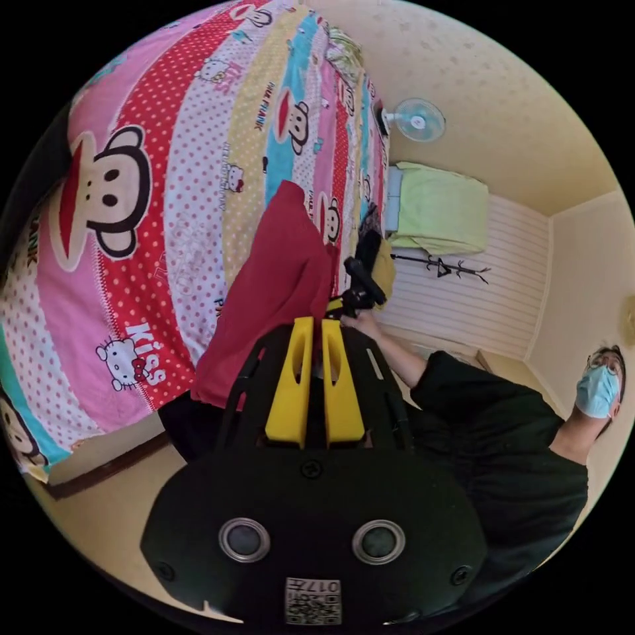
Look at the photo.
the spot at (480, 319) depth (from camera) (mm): 1976
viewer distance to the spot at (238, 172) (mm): 260
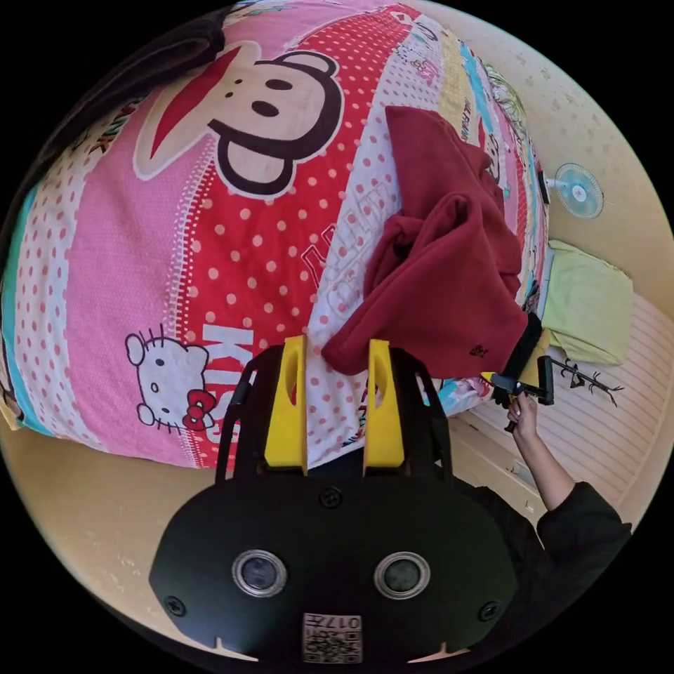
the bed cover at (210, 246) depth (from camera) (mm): 101
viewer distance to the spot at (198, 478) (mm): 657
